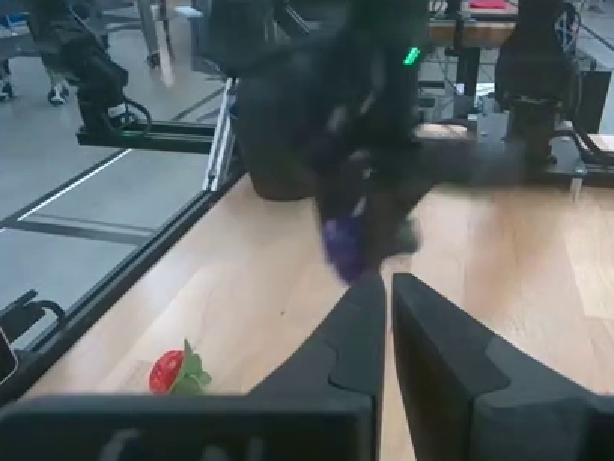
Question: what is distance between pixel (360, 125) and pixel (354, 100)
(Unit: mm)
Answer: about 14 millimeters

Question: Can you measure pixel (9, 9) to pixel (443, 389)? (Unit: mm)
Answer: about 4608 millimeters

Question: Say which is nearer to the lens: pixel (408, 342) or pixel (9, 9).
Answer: pixel (408, 342)

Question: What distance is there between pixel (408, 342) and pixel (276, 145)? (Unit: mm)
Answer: about 451 millimeters

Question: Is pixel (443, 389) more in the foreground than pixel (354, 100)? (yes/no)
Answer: yes

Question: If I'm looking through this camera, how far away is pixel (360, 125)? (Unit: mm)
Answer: about 264 millimeters

